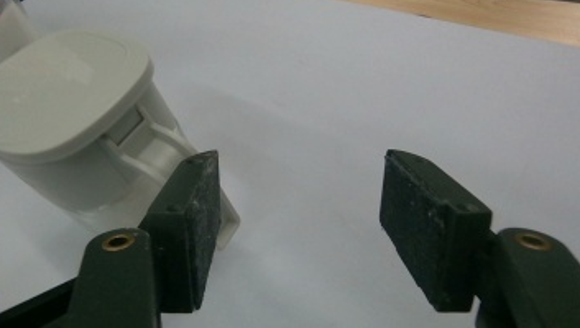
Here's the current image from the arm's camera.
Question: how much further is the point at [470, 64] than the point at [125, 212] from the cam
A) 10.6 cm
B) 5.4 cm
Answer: A)

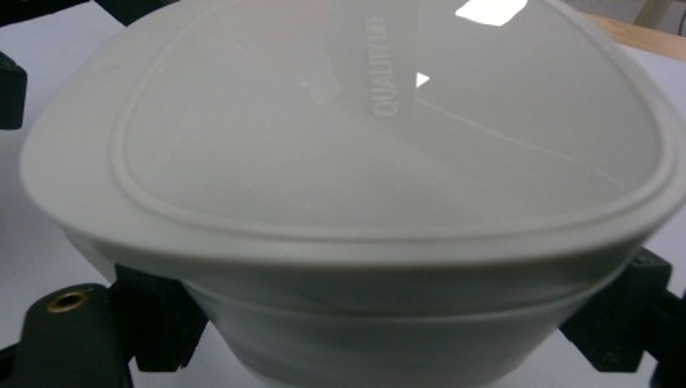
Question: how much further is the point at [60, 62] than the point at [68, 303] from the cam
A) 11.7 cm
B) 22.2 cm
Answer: B)

